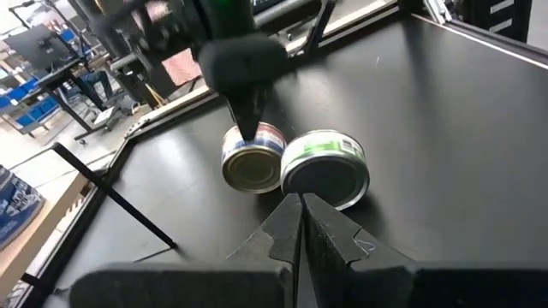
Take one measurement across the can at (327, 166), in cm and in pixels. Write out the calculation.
Real size ~ 8.0 cm
Edges: (284, 153), (369, 180)
Size in pixels = sqrt((369 - 284)**2 + (180 - 153)**2) = 89 px
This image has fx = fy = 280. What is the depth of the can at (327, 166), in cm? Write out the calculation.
Depth = focal length * real size / size in pixels = 280 * 8.0 / 89 = 25.2 cm
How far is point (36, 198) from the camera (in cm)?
24.1
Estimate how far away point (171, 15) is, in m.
0.222
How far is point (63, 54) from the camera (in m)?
3.521
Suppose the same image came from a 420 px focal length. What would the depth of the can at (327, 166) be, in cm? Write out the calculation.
Depth = focal length * real size / size in pixels = 420 * 8.0 / 89 = 37.8 cm
